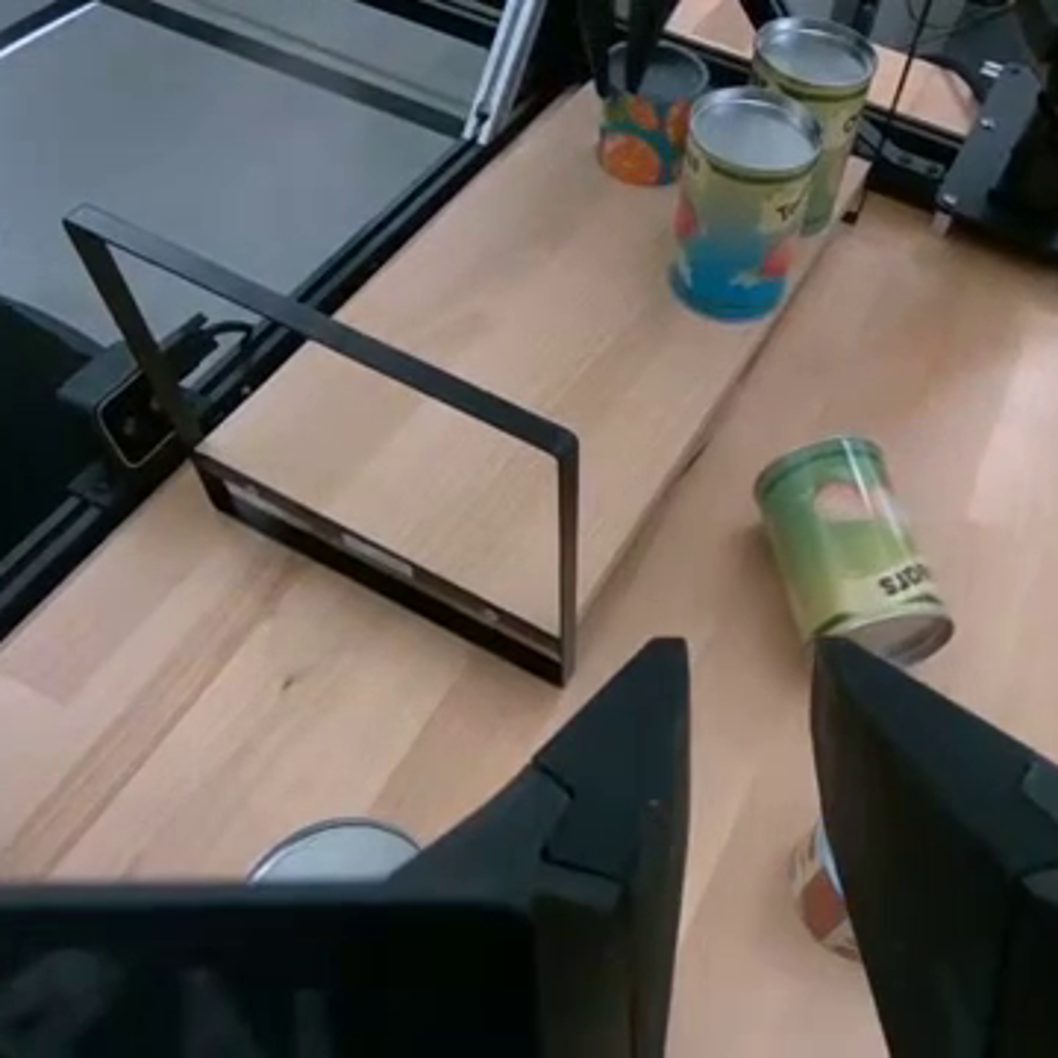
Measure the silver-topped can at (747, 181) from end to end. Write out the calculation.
Actual span ≈ 11.4 cm
Opposite edges: (723, 319), (763, 90)
Span in pixels = √((763 − 723)² + (319 − 90)²) = 232 px
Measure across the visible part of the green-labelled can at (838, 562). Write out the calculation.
Actual span ≈ 5.8 cm
Opposite edges: (787, 584), (906, 534)
Span in pixels = √((906 − 787)² + (584 − 534)²) = 129 px
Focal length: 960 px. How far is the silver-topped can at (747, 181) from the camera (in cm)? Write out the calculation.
Depth = focal length × actual span / span in pixels = 960 × 11.4 / 232 = 47.2 cm
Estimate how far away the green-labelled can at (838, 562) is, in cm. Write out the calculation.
Depth = focal length × actual span / span in pixels = 960 × 5.8 / 129 = 43.2 cm
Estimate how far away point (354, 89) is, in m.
2.006
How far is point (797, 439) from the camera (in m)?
0.539
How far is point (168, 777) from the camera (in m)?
0.397
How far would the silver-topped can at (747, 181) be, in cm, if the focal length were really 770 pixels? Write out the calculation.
Depth = focal length × actual span / span in pixels = 770 × 11.4 / 232 = 37.8 cm
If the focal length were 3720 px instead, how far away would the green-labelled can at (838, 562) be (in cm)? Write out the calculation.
Depth = focal length × actual span / span in pixels = 3720 × 5.8 / 129 = 167.3 cm
